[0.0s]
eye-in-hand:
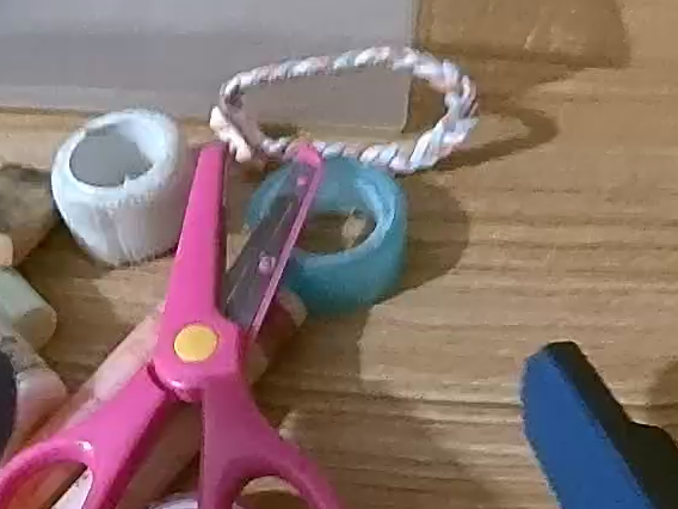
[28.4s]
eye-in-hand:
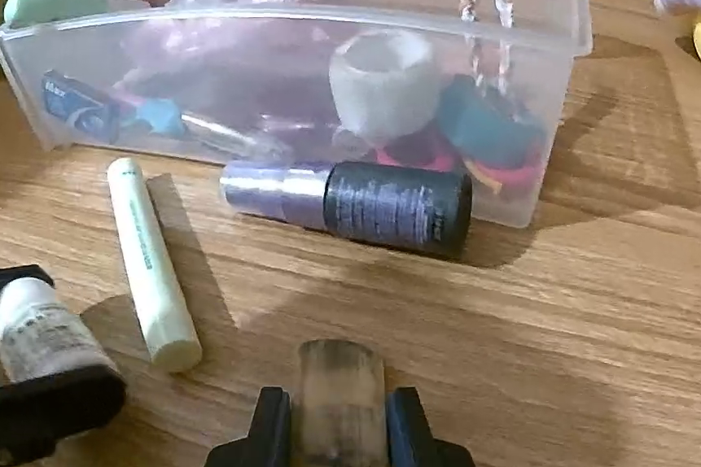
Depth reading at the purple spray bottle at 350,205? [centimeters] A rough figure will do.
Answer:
approx. 16 cm
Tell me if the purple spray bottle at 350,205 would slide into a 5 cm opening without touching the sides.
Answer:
yes
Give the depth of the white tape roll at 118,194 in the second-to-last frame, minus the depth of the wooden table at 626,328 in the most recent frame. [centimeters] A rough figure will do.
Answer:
5 cm
